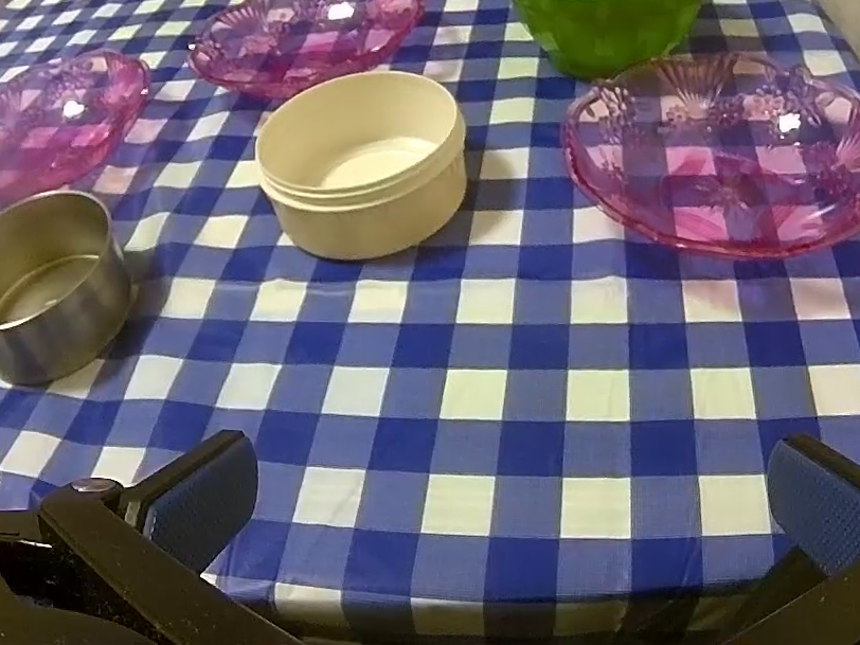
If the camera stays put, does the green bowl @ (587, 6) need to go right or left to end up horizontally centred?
Left.
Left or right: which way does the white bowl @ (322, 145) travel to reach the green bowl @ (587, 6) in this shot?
Right.
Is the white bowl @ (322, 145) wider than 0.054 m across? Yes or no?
Yes.
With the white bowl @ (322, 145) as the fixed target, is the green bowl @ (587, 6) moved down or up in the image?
Down.
